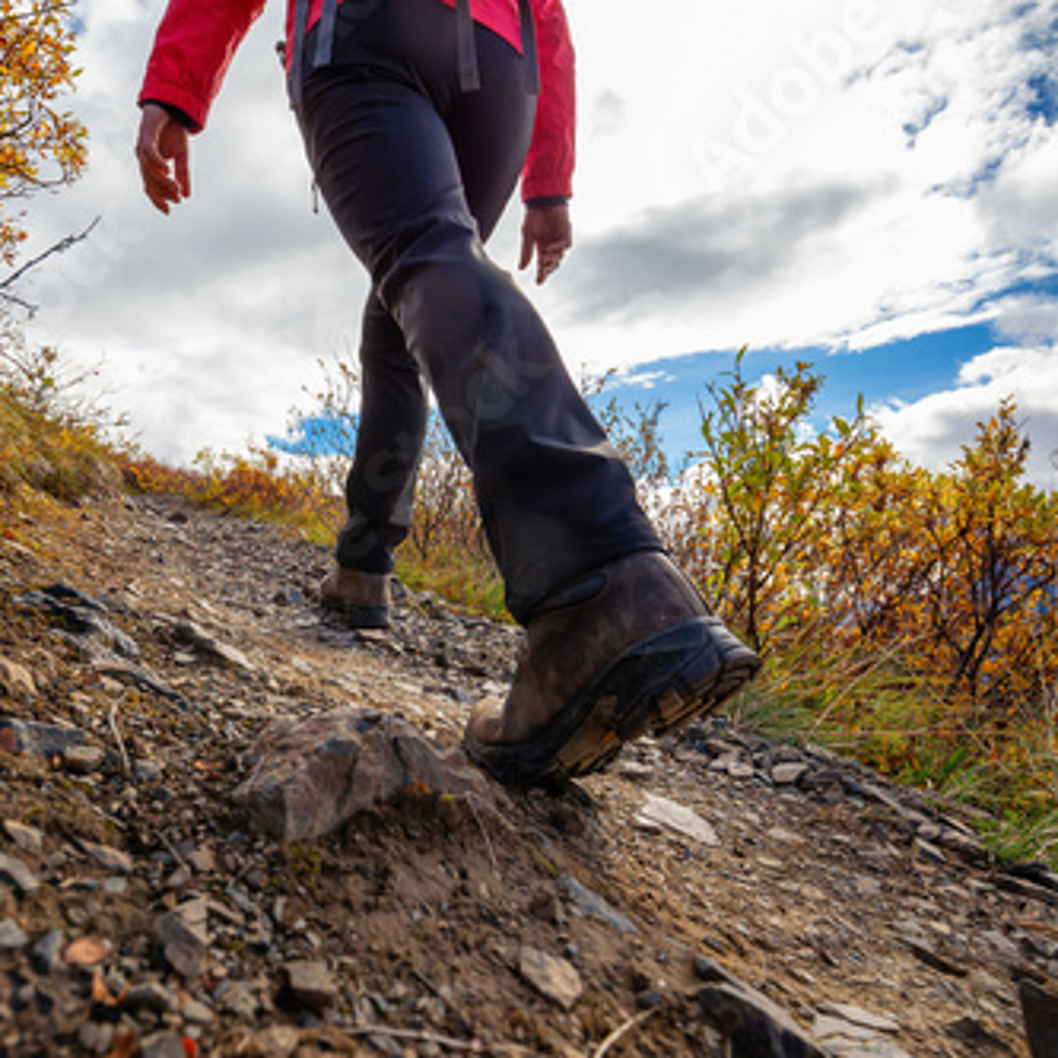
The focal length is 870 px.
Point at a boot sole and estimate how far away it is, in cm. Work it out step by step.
Location: (627, 703)
Endpoints: (494, 776), (741, 643)
Apparent size = √((741 − 494)² + (776 − 643)²) = 281 px
True size ≈ 25.3 cm
Distance = focal length × true size ÷ apparent size = 870 × 25.3 ÷ 281 = 78.3 cm
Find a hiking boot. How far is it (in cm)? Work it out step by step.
Location: (608, 675)
Endpoints: (474, 760), (706, 608)
Apparent size = √((706 − 474)² + (760 − 608)²) = 277 px
True size ≈ 25.6 cm
Distance = focal length × true size ÷ apparent size = 870 × 25.6 ÷ 277 = 80.4 cm
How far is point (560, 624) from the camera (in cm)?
82.4
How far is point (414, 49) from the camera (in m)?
0.970
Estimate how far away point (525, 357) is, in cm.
85.0
